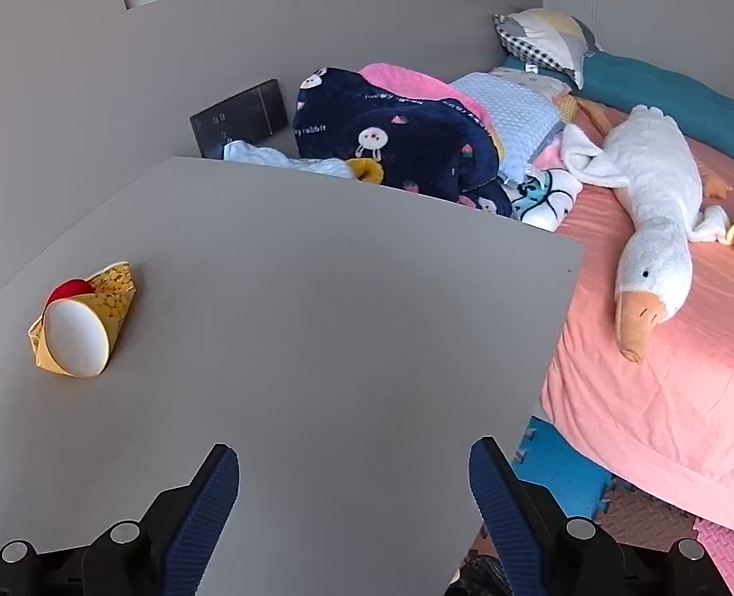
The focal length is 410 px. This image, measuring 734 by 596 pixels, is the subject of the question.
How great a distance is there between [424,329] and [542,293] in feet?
0.267

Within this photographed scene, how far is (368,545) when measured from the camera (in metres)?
0.147

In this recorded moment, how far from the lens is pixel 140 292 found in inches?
11.01

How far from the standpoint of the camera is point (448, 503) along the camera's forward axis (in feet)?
0.518

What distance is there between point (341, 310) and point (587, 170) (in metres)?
0.789

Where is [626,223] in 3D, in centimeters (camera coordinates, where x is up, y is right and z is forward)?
(17.1, 54.3, 73.6)

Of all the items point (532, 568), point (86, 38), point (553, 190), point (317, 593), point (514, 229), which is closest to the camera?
point (532, 568)

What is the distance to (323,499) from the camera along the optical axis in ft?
0.535

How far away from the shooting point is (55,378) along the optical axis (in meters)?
0.226

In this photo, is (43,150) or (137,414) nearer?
(137,414)

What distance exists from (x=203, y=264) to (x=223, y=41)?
0.396 m

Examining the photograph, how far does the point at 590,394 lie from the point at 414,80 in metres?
0.631

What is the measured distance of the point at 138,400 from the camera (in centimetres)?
20.8

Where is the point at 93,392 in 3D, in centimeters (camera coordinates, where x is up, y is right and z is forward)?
(-5.6, -17.4, 21.4)

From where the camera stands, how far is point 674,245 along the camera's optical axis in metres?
0.557

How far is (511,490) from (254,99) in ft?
2.049

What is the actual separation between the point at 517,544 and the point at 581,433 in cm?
82.7

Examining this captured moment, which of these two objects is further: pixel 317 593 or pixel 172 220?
pixel 172 220

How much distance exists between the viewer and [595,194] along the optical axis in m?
0.835

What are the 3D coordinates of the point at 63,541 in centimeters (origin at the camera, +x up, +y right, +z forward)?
(-12.2, -16.0, 14.3)

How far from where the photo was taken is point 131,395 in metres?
0.211

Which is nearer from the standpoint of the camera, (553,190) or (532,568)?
(532,568)

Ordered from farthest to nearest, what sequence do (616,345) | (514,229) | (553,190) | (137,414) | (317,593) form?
(553,190) > (616,345) > (514,229) > (137,414) > (317,593)
